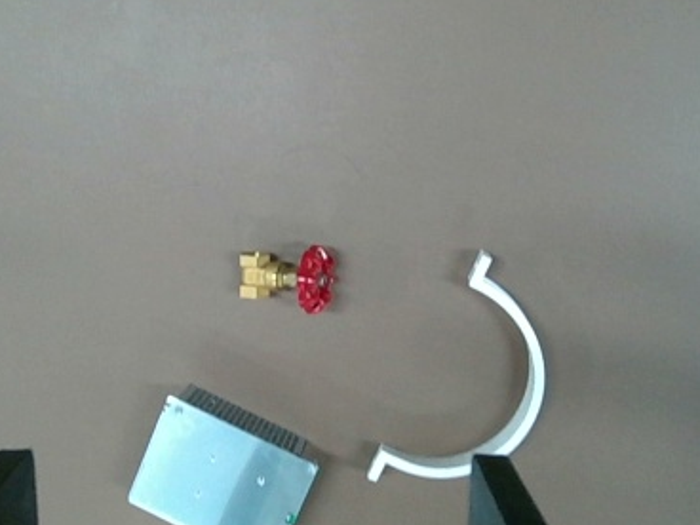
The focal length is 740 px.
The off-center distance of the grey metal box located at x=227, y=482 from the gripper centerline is 47 mm left.
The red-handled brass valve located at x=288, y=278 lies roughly 407 mm from the fingertips.
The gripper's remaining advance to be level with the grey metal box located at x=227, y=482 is 401 mm.
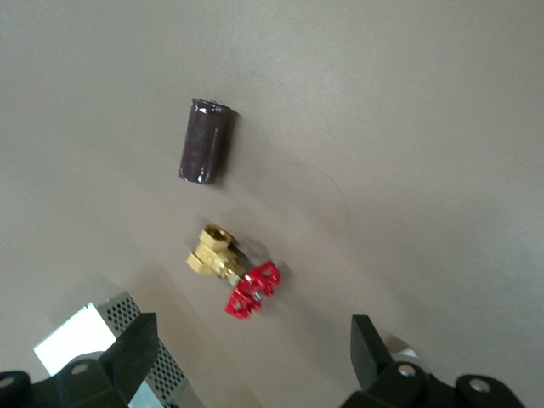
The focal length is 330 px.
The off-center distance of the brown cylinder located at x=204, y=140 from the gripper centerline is 42 mm left.
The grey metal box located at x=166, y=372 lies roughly 192 mm from the fingertips.
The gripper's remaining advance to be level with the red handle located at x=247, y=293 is 70 mm.
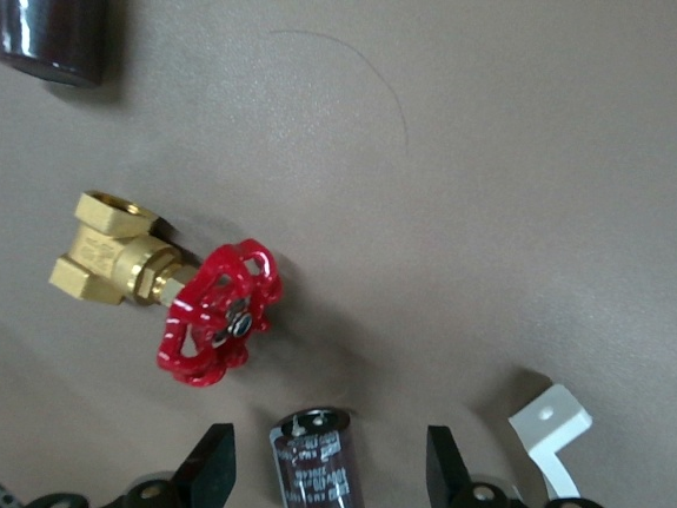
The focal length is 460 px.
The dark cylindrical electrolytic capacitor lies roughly 9 mm from the fingertips.
